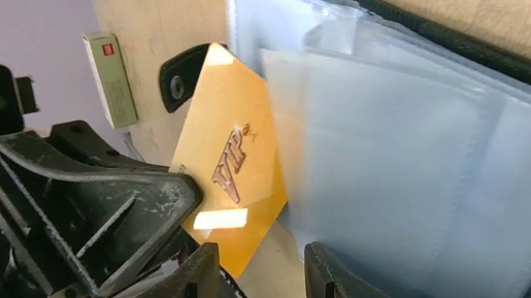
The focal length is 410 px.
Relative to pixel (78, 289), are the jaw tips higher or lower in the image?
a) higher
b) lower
a

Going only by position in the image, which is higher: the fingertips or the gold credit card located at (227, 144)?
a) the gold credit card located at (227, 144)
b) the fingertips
a

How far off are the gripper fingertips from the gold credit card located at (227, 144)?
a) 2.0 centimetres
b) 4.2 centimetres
b

